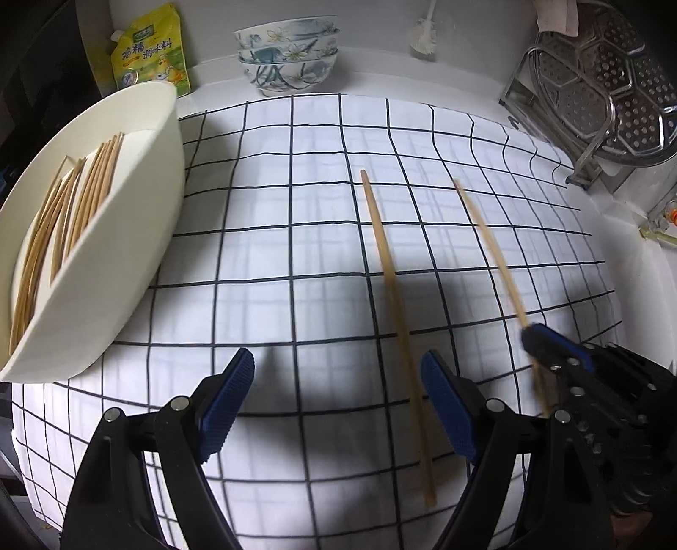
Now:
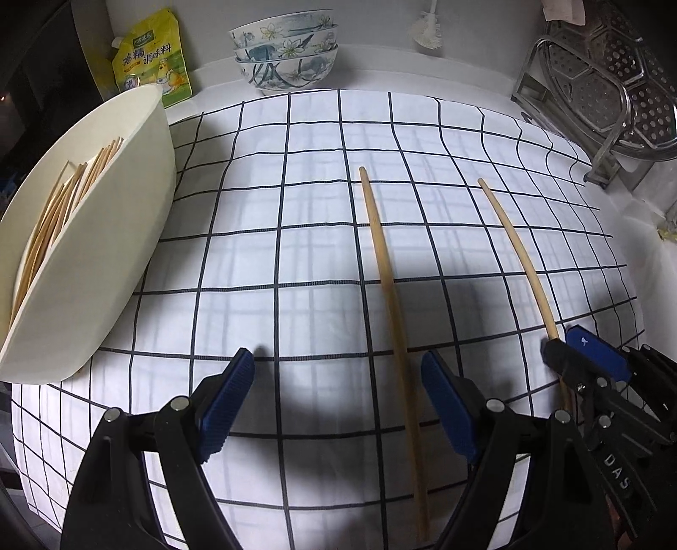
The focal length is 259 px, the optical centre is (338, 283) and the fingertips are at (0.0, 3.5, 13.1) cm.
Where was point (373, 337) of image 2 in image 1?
[379, 322]
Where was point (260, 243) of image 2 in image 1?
[273, 239]
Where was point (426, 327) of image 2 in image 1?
[424, 313]
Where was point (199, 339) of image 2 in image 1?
[219, 328]
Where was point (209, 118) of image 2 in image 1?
[213, 117]
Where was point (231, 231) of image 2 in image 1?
[244, 227]
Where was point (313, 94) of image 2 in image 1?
[315, 97]
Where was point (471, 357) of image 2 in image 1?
[463, 339]
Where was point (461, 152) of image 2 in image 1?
[451, 157]
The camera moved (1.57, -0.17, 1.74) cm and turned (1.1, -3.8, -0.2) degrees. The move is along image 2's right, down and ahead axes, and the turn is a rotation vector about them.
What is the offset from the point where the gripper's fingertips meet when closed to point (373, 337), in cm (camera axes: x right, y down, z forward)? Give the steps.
Same point in image 1: (379, 322)
Lens distortion: small
Without the rotation = (379, 322) rotated by (-1.1, 3.8, 0.2) degrees = (397, 328)
Parallax in x = 397 - 373 = 24 px
Pixels from centre = 397 - 338 = 59 px
Depth = (focal length * move right - pixels from centre * move ahead) / parallax = (259 * 1.57 - 59 * 1.74) / 24 = (406.63 - 102.66) / 24 = 303.97 / 24 = 12.7 cm
Right of the camera = (x - centre x) * depth / focal length = (373 - 338) * 12.7 / 259 = 1.7 cm
Down from the camera = (y - centre y) * depth / focal length = (337 - 283) * 12.7 / 259 = 2.6 cm
From the fingertips = (right, down, depth) - fingertips = (1.7, 2.6, 12.7) - (0.0, 3.5, 13.1) = (1.7, -0.9, -0.4) cm
Would closing now pinch that exact spot? yes
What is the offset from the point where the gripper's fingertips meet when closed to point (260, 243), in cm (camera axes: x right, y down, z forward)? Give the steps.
Same point in image 1: (273, 239)
Lens distortion: small
Without the rotation = (273, 239) rotated by (-1.1, 3.8, 0.2) degrees = (291, 244)
Parallax in x = 291 - 260 = 31 px
Pixels from centre = 291 - 338 = -47 px
Depth = (focal length * move right - pixels from centre * move ahead) / parallax = (259 * 1.57 - (-47) * 1.74) / 31 = (406.63 - (-81.78)) / 31 = 488.41 / 31 = 15.8 cm
Right of the camera: about -4.9 cm
Down from the camera: about -2.5 cm
From the fingertips = (right, down, depth) - fingertips = (-4.9, -2.5, 15.8) - (0.0, 3.5, 13.1) = (-4.9, -6.0, 2.7) cm
Would closing now pinch that exact spot? no
